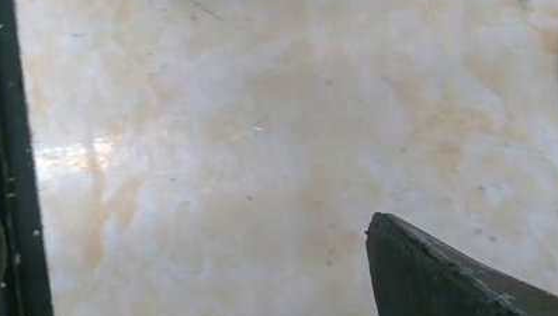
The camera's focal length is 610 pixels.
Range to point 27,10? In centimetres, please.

30.8 cm.

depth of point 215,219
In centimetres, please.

30.5 cm.

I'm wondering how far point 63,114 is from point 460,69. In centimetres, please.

20.6 cm.

